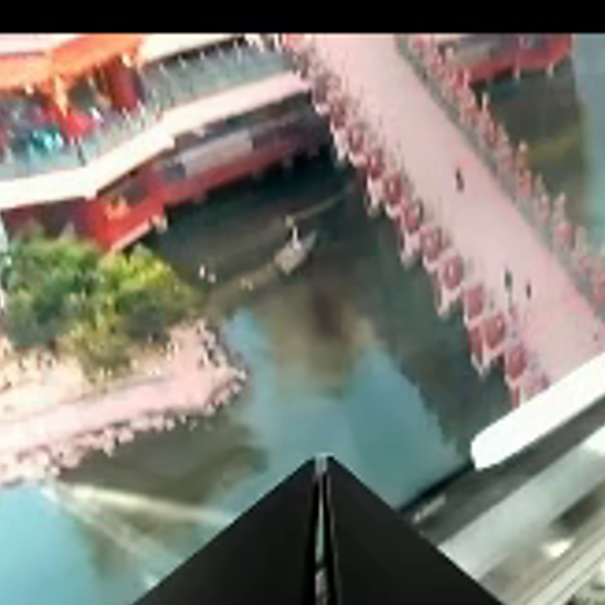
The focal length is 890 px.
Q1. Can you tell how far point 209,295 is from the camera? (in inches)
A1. Depth: 16.0 in.

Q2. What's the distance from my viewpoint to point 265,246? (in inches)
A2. About 16.6 in from the camera.

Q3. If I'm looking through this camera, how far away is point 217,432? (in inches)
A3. Approximately 16.6 in.

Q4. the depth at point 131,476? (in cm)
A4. About 39.3 cm from the camera.

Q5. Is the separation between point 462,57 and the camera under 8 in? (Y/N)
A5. N

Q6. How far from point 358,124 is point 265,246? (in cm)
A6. 8.1 cm

